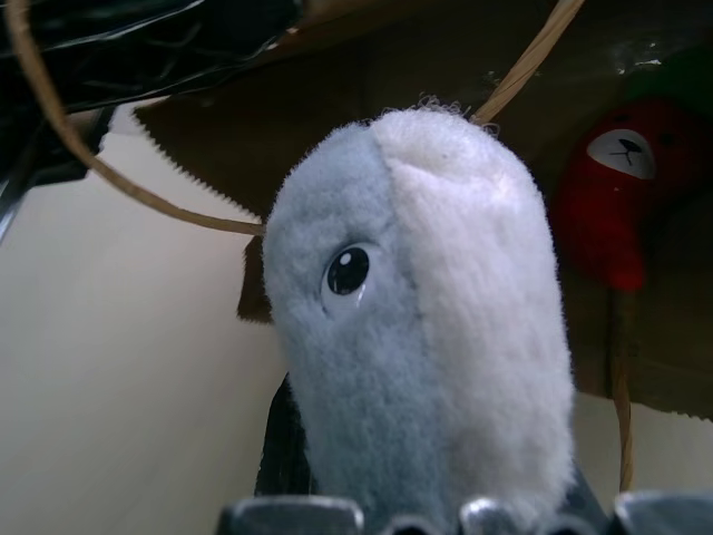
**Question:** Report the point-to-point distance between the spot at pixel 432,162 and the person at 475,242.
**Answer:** I can't answer that: there isn't a person in the photo.

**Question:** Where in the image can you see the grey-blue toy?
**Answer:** 435,323

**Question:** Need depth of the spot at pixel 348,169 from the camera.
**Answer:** 63 mm

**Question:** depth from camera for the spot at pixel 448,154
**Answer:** 61 mm

